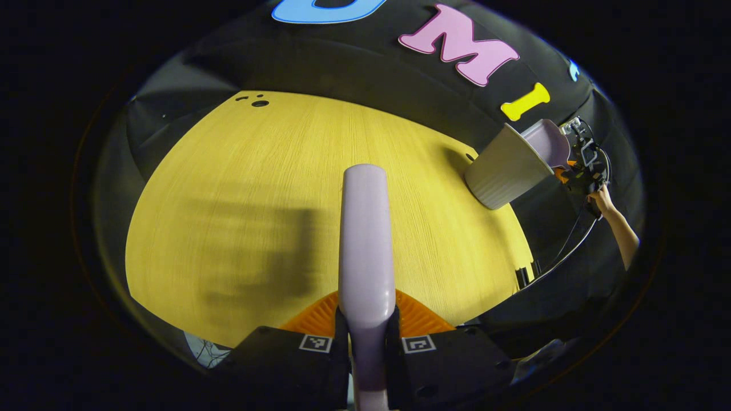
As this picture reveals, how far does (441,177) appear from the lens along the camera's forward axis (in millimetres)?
432

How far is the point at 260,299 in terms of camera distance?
0.520 feet

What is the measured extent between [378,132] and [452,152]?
11.88 inches

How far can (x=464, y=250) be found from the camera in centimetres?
32.3

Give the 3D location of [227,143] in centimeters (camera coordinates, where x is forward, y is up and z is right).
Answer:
(24.7, 13.8, -25.6)

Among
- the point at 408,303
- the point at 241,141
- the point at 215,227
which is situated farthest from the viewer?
the point at 241,141

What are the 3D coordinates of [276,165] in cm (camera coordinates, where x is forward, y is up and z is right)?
(26.6, 8.0, -14.5)

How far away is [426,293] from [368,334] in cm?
19.1

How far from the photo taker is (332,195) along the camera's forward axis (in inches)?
10.87

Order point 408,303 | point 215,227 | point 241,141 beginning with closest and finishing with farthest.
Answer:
point 408,303, point 215,227, point 241,141

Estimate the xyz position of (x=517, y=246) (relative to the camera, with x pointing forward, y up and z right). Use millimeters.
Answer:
(434, -141, 497)

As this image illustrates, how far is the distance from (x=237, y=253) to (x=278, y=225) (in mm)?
70

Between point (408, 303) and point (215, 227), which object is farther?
point (215, 227)

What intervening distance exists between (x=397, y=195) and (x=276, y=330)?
30.4cm

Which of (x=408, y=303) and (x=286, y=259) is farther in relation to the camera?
(x=286, y=259)

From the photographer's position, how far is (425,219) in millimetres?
327

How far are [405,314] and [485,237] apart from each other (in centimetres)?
39.6

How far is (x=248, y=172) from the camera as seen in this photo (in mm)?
238

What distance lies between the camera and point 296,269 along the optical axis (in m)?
0.198

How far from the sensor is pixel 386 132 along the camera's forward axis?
452mm

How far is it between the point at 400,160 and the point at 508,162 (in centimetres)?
28.3

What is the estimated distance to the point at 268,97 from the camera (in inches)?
14.69

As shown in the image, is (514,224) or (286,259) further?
(514,224)
